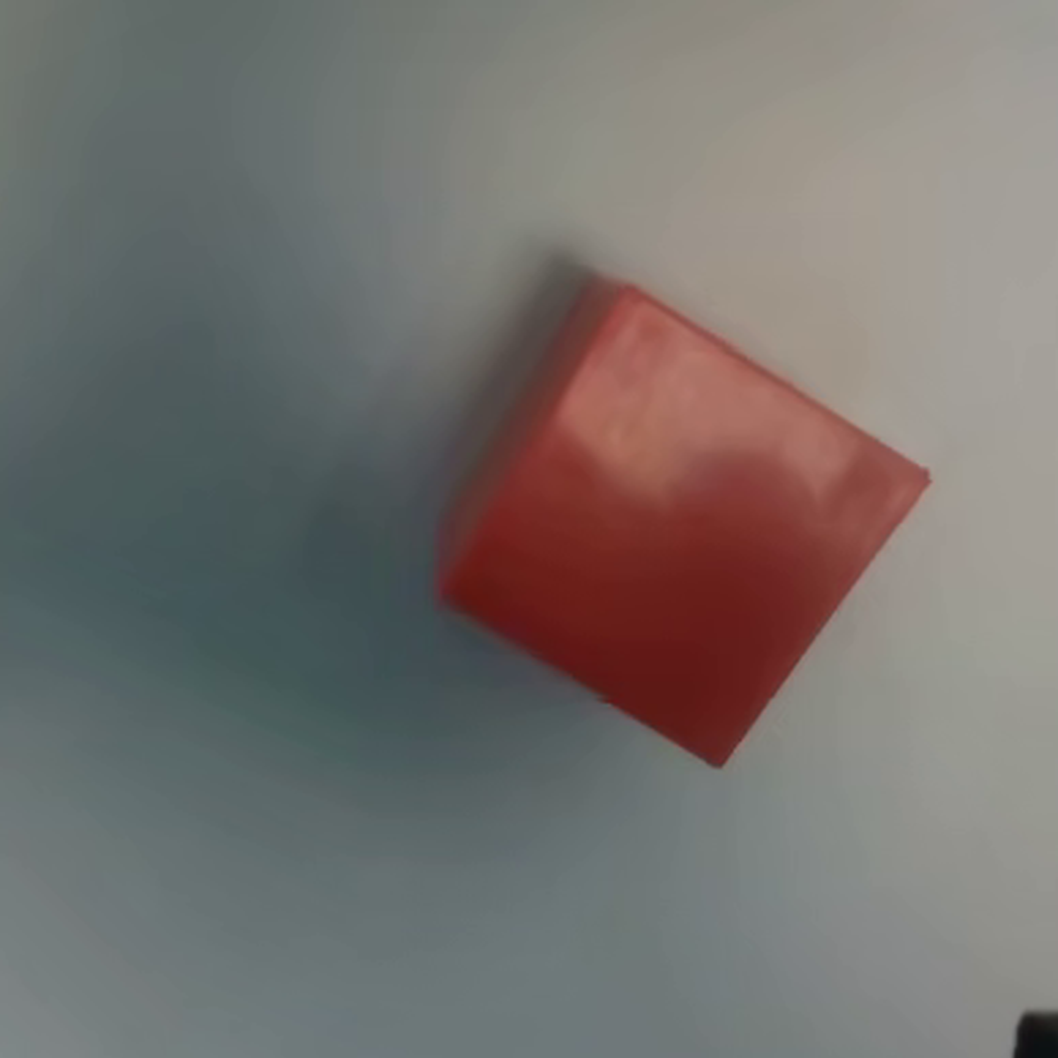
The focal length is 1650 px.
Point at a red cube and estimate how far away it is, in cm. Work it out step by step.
Pixel: (683, 522)
Opposite edges: (554, 669), (750, 361)
Size in pixels = √((750 - 554)² + (669 - 361)²) = 365 px
Physical size ≈ 4.0 cm
Depth = focal length · physical size / size in pixels = 1650 · 4.0 / 365 = 18.1 cm
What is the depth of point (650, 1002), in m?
0.227
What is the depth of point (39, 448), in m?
0.214
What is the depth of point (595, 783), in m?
0.220
